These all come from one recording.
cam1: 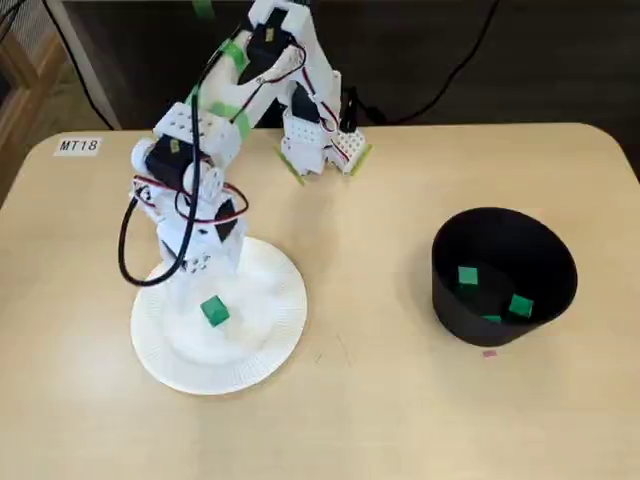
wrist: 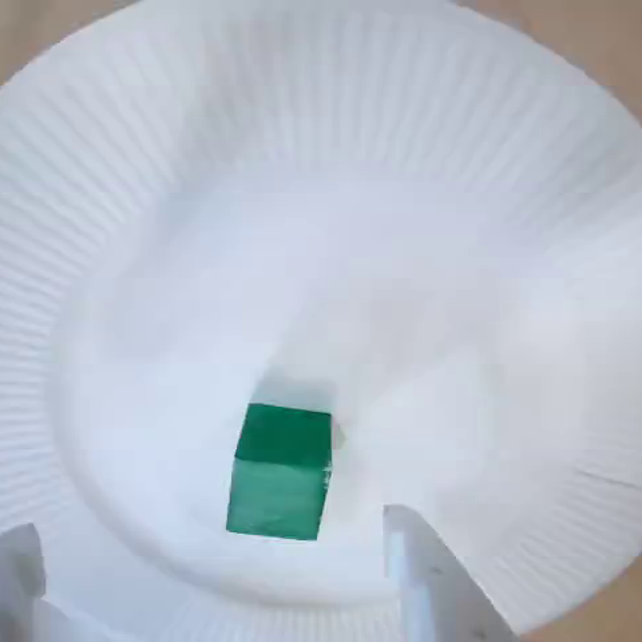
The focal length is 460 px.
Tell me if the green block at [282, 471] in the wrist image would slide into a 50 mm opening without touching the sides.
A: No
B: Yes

B

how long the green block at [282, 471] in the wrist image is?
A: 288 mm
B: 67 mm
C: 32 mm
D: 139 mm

C

